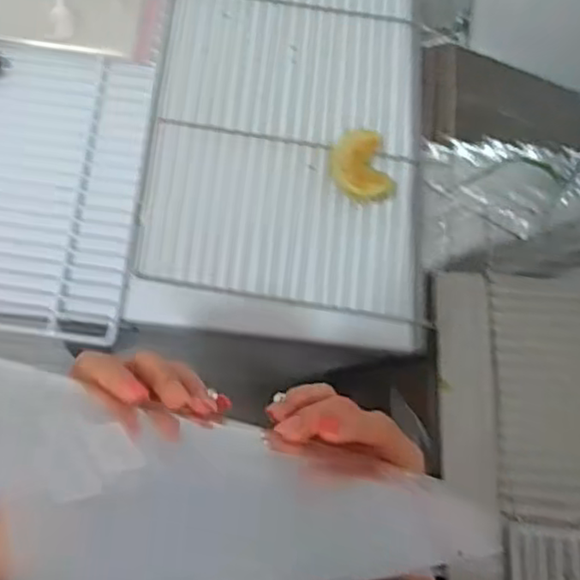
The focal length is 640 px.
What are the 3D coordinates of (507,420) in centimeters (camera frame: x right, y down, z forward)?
(21.0, 12.4, 72.1)

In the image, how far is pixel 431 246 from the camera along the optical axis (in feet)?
4.088

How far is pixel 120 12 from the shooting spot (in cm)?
66.5

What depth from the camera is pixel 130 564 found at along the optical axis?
0.249m

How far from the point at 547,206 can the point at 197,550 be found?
1.061 meters

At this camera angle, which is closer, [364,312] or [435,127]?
[364,312]

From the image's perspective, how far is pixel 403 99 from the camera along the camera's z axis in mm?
721

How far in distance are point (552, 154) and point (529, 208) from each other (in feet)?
0.350

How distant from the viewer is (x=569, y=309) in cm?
75.0

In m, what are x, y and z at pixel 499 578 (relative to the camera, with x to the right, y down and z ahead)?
(0.186, 0.262, 0.689)

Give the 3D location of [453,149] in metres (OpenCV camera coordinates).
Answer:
(0.289, -0.263, 1.218)

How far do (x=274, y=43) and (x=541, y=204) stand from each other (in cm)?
67.6

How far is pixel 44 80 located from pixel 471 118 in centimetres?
81.9

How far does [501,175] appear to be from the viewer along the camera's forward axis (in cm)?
120.4

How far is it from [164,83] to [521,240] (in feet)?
2.574

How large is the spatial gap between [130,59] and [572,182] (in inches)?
33.37

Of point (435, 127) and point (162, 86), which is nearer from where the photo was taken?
point (162, 86)

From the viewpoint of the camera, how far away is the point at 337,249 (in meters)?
0.679

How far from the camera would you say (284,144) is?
686 mm

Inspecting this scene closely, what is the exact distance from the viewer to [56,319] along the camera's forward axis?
60.1 cm
